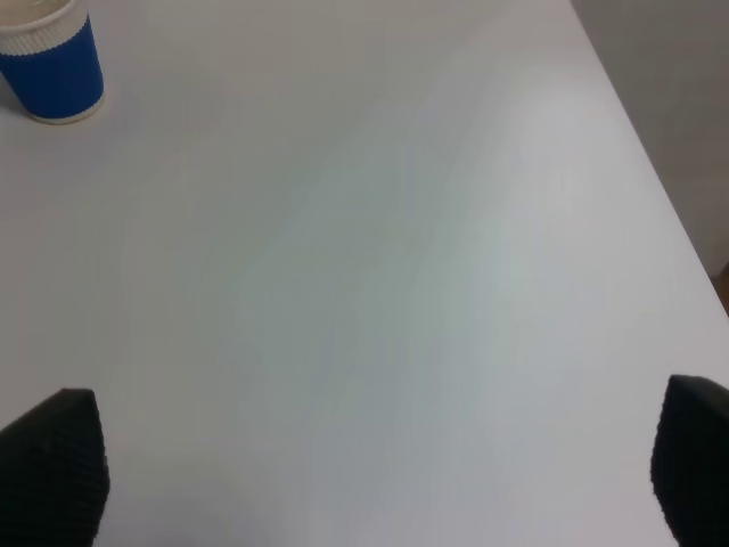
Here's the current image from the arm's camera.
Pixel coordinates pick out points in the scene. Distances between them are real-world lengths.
[INFO] measured distance point (124,334) to point (243,459): 107 millimeters.
[INFO] point (289,23) depth (from camera): 595 millimeters.
[INFO] estimated depth of point (243,459): 350 millimeters.
[INFO] depth reading for point (100,128): 506 millimeters.
[INFO] point (721,207) depth value: 1083 millimeters.
